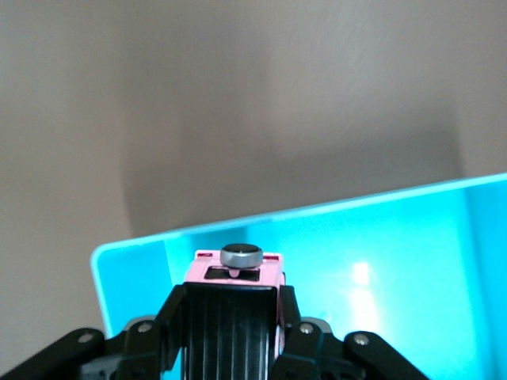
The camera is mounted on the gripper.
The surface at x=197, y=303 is 6.8in above the work surface.
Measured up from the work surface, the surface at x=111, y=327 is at 3.9in.
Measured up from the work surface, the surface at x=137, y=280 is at 2.2in.
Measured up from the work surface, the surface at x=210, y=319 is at 6.8in.
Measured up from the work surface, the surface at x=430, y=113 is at 0.0in.
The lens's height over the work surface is 11.8in.
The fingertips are 5.6in off the work surface.
